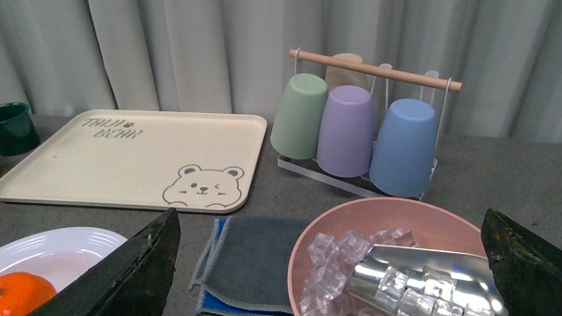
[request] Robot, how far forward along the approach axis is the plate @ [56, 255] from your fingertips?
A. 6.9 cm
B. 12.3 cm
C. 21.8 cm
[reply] C
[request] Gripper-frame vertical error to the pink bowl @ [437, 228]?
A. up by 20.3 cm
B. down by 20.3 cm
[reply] B
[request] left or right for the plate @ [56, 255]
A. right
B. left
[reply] B
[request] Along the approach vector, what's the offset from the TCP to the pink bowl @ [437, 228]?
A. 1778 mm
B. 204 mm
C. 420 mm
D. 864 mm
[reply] B
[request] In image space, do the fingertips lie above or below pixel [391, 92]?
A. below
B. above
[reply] A
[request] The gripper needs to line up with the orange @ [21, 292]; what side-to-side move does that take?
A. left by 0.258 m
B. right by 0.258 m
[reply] A
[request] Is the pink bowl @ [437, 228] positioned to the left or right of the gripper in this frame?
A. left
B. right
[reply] B
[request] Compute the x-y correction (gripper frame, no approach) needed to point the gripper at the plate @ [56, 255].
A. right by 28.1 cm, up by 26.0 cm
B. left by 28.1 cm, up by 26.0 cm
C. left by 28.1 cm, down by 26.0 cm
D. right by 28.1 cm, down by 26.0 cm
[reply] C
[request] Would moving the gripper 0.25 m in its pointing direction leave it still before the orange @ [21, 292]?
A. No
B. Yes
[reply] A
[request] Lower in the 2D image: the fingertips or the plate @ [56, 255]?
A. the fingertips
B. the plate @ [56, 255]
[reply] B
